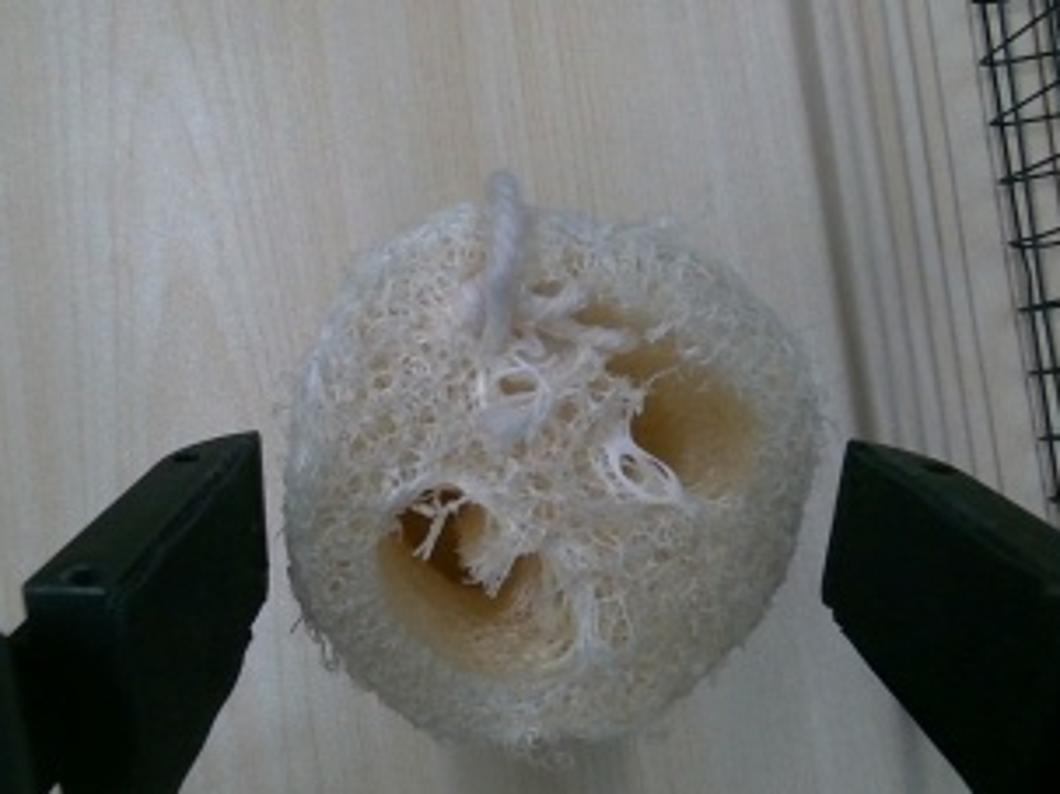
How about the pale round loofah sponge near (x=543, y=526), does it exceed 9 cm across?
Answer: No
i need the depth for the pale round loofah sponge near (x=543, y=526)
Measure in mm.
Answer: Around 83 mm.
